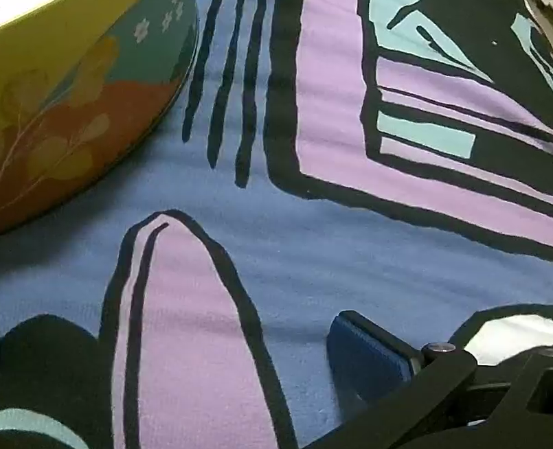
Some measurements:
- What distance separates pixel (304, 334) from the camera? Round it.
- Roughly 17 cm from the viewpoint.
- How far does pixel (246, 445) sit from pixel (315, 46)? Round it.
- ~19 cm
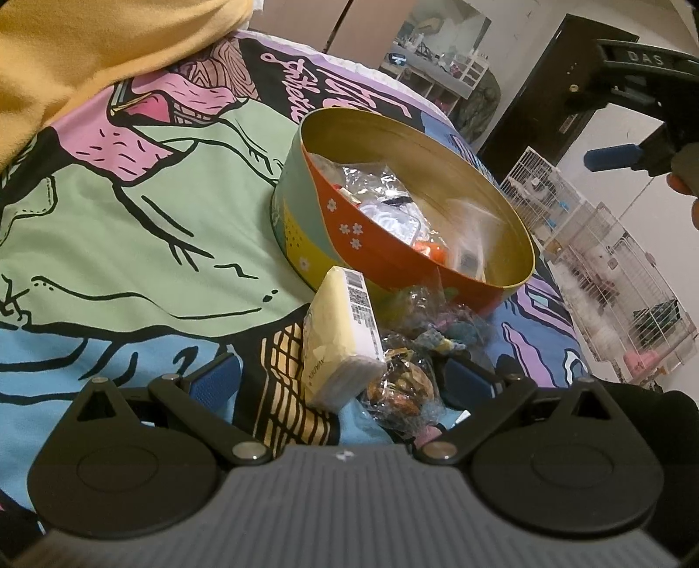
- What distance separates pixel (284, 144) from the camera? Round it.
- Roughly 38 cm from the viewpoint.
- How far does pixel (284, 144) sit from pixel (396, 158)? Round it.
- ~14 cm
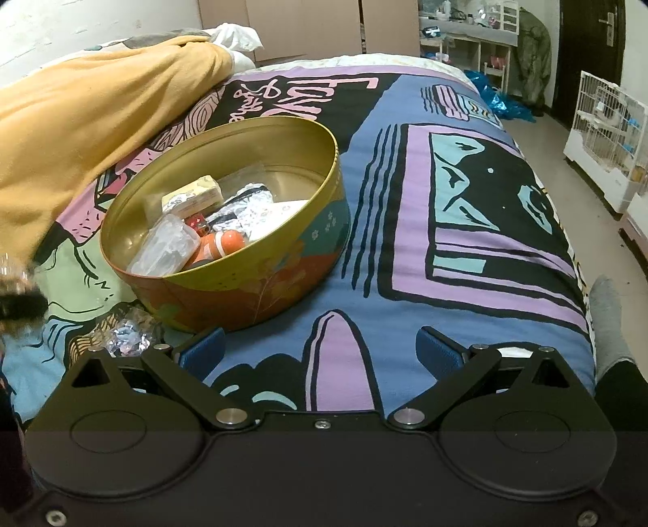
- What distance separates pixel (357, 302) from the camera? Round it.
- Roughly 26 cm from the viewpoint.
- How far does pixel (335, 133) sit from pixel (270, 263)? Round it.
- ~35 cm
